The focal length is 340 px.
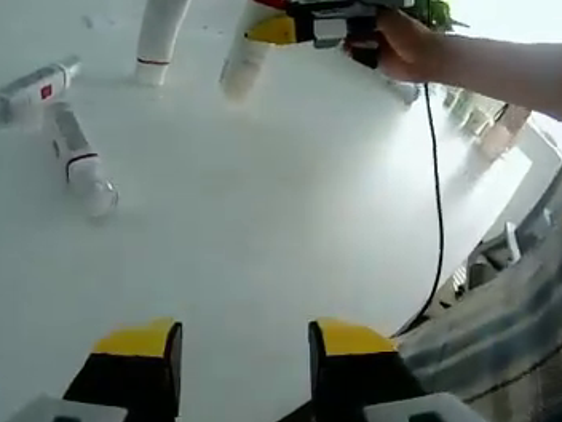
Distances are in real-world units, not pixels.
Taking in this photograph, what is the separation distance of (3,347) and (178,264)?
0.458 feet

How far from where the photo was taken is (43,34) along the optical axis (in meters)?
0.35

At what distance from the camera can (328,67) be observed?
0.73 meters

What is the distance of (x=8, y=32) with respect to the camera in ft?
1.04

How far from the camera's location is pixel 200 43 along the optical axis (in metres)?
0.52

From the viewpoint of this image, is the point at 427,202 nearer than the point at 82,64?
No

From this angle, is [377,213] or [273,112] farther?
[273,112]

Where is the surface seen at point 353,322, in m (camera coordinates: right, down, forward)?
(0.064, 0.096, 0.276)

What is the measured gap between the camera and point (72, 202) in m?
0.23

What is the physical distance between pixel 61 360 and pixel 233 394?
108 millimetres

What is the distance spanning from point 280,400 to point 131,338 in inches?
5.83

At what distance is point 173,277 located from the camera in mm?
230

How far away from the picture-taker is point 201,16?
0.63 meters

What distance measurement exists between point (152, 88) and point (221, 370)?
0.33m

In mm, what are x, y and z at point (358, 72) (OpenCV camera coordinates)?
(212, -356, 820)

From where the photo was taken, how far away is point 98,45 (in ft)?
1.27

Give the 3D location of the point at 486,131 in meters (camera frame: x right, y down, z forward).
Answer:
(0.639, -0.216, 0.878)

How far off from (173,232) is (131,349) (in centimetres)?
17.3

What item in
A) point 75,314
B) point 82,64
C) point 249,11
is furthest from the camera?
point 82,64

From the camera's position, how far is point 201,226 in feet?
0.89

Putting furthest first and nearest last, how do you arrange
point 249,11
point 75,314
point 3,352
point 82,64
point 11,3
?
1. point 11,3
2. point 82,64
3. point 249,11
4. point 75,314
5. point 3,352

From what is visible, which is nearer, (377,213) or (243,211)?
(243,211)

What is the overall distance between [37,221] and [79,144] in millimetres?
71
